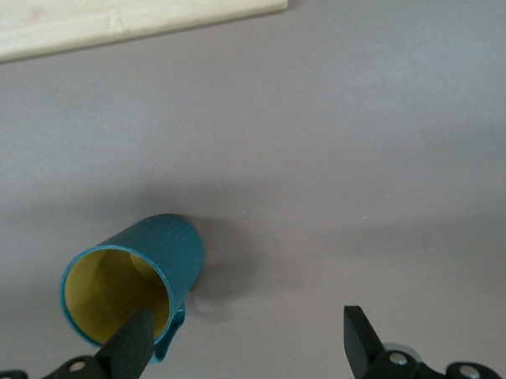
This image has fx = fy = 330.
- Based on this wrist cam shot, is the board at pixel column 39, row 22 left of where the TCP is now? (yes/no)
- yes
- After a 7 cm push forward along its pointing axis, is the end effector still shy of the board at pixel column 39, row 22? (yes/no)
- yes
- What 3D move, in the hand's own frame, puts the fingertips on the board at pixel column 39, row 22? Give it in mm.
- Go 177 mm to the left, 188 mm up and 123 mm forward.
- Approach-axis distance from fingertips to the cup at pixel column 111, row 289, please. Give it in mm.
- Roughly 107 mm.
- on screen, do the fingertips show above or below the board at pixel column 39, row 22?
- The fingertips appear below the board at pixel column 39, row 22 in the photo.
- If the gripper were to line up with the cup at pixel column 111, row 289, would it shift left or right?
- Left, as far as I can tell.
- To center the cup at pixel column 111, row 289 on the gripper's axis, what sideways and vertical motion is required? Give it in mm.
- The alignment correction needed for the cup at pixel column 111, row 289 in the tool frame is 123 mm to the left and 33 mm down.
